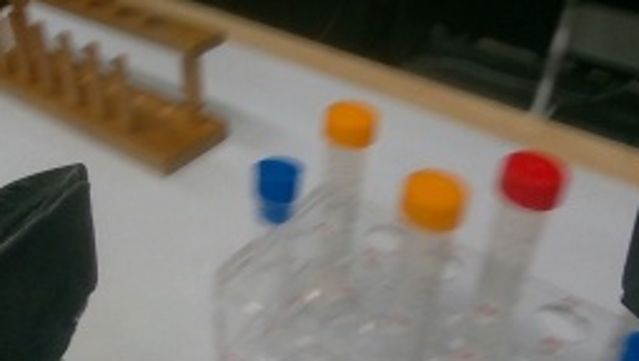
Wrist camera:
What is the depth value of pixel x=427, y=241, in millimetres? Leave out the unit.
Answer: 177
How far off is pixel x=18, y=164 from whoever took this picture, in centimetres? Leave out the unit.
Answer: 37.2
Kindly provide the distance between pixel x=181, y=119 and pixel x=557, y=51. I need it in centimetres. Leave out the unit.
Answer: 150.6
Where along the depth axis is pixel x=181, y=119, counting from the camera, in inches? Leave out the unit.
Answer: 16.0
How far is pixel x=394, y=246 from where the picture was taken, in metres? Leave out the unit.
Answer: 0.227
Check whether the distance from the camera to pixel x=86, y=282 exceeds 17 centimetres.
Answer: no
